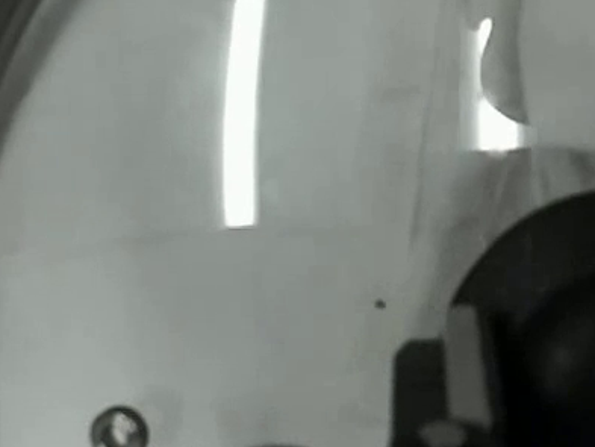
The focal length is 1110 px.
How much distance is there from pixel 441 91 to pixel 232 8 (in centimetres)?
4.3

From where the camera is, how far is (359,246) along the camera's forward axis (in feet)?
0.71

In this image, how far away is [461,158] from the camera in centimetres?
21.2

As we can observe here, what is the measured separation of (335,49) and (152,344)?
2.65 inches

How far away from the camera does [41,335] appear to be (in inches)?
8.74

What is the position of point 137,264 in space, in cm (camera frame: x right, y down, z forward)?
(-3.0, 0.8, 22.0)

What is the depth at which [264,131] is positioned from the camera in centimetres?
21.8

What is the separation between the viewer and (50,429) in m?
0.22

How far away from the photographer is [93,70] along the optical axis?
22.1cm

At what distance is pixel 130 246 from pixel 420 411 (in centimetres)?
9.6

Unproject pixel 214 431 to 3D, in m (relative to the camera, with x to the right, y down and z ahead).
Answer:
(-0.016, 0.041, 0.220)

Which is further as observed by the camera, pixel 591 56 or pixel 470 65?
pixel 470 65

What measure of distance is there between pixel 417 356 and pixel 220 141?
0.259ft

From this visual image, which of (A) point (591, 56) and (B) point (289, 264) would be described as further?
(B) point (289, 264)

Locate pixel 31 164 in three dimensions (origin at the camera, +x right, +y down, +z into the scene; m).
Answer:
(-0.050, -0.011, 0.222)

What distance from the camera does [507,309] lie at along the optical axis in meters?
0.16

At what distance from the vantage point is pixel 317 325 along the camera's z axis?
0.713 ft

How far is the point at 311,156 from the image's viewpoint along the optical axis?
217 millimetres

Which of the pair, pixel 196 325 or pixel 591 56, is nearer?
pixel 591 56
